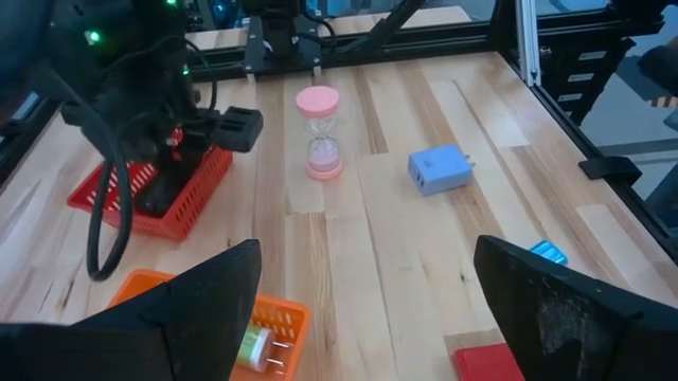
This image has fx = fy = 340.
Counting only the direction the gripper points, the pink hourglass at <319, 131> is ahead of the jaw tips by 27.3 cm.
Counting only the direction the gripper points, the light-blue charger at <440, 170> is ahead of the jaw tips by 26.3 cm.
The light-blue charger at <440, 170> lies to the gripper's right.
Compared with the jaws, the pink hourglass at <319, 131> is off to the left.
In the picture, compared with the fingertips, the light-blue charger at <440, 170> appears higher.
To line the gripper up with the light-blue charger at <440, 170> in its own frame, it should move 9.6 cm right and 4.8 cm down.
